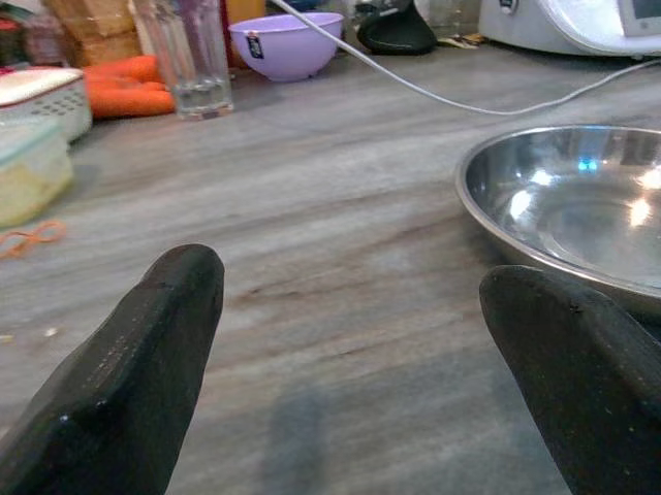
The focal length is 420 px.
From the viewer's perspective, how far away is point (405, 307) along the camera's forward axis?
17.6 centimetres

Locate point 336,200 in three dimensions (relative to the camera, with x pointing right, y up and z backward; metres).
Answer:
(0.002, 0.028, -0.258)

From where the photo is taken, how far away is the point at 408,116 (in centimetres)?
37.6

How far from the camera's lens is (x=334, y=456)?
0.13 metres

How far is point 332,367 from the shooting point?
15.4 cm

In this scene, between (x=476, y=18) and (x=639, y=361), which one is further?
(x=476, y=18)

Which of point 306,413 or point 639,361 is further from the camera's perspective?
point 306,413

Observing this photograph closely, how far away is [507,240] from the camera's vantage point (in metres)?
0.16

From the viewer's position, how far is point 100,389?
56mm

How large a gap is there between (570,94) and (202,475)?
1.407ft

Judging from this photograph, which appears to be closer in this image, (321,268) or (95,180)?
(321,268)

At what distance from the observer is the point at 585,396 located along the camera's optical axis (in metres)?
0.07

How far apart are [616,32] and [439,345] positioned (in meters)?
0.45

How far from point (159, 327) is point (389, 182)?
221 mm

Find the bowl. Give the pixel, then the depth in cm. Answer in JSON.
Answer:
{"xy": [578, 205], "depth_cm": 21.7}

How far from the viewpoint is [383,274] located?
195mm

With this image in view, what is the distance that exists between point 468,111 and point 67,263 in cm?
33.0

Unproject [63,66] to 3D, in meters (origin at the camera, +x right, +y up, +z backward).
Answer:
(-0.360, 0.240, -0.555)
